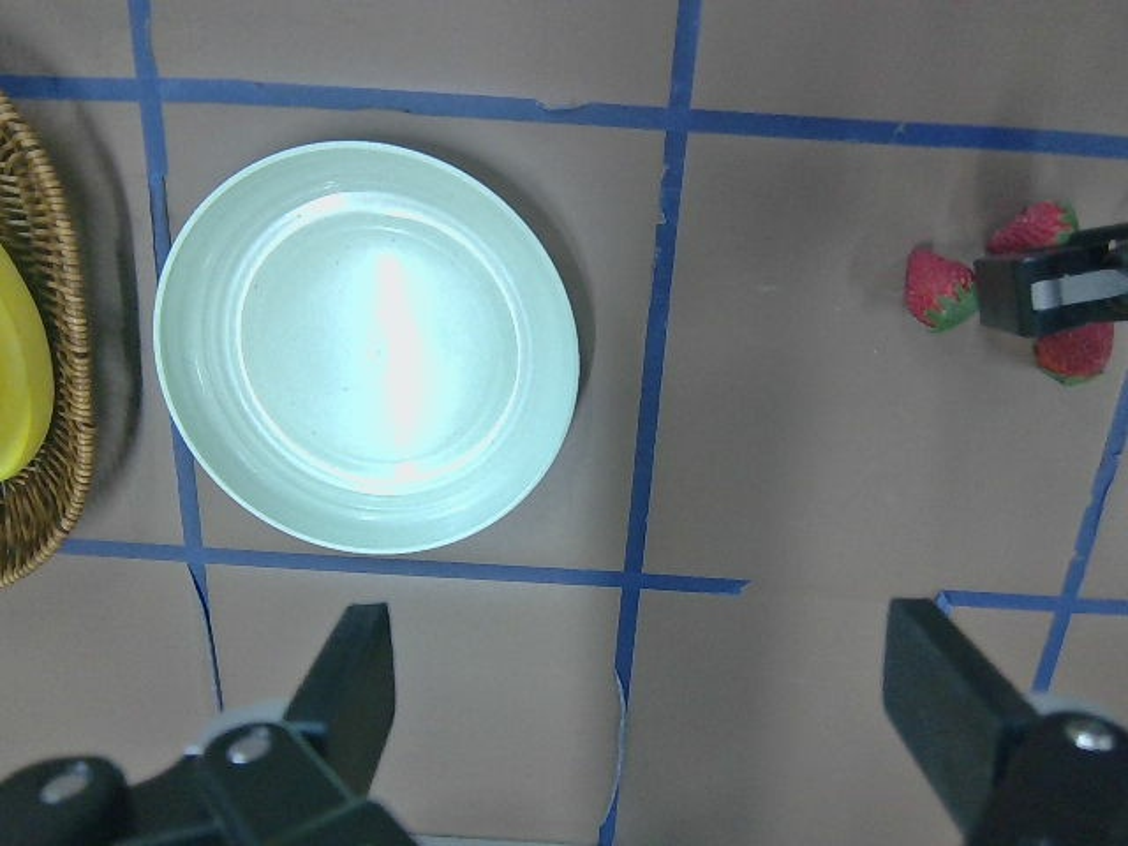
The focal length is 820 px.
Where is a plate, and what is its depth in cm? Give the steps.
Position in the image: (365, 344)
Opposite edges: (155, 347), (577, 347)
Span in the image = 577 - 155 = 422 px
Actual span: about 19.6 cm
Depth = focal length * actual span / span in the image = 820 * 19.6 / 422 = 38.1 cm
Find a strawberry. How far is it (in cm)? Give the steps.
Position in the image: (942, 300)
Opposite edges: (941, 258), (941, 330)
Span in the image = 330 - 258 = 72 px
Actual span: about 3.3 cm
Depth = focal length * actual span / span in the image = 820 * 3.3 / 72 = 37.6 cm
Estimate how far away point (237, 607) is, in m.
0.460
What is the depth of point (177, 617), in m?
0.462
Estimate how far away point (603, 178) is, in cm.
37.9
